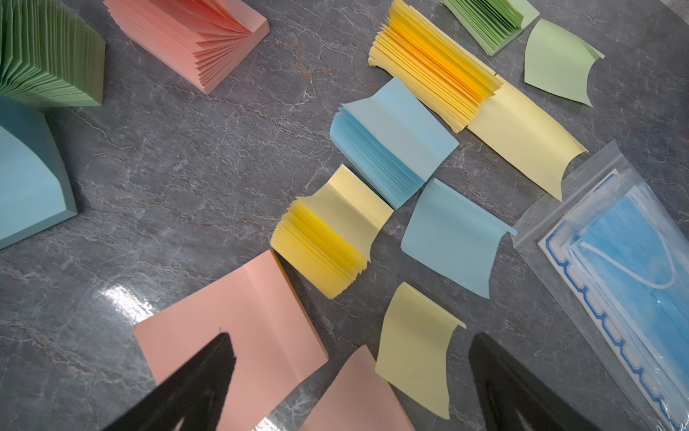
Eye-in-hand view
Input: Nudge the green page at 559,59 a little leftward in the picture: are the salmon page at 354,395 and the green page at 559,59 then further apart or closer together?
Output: closer together
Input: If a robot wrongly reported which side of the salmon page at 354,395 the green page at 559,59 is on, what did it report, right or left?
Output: left
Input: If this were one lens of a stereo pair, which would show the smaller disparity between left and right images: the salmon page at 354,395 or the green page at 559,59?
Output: the green page
